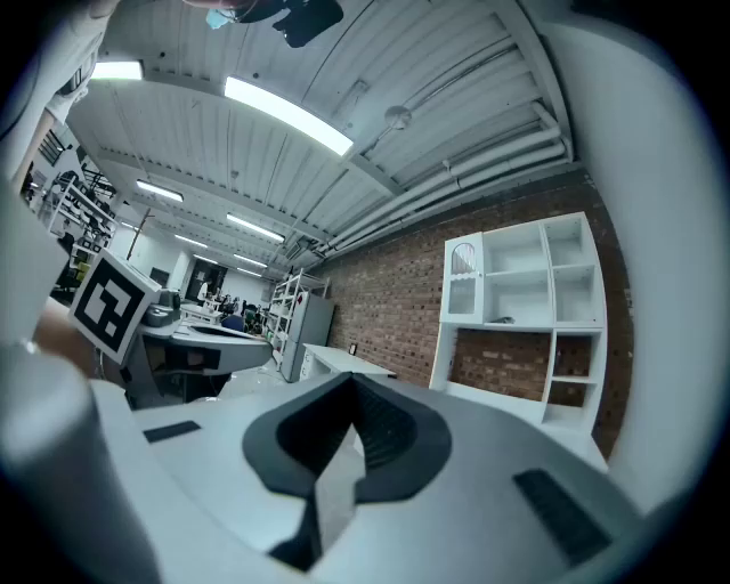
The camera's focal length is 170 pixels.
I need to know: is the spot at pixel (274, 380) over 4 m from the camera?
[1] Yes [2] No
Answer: 2
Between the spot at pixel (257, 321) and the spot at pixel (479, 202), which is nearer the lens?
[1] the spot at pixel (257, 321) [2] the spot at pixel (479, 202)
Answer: 2
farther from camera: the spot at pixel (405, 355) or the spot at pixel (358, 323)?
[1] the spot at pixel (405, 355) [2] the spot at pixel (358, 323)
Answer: 2
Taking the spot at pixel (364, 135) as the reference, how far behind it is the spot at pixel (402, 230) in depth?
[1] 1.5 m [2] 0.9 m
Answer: 2
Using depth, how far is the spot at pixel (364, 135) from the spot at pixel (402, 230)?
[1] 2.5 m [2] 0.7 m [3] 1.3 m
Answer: 3
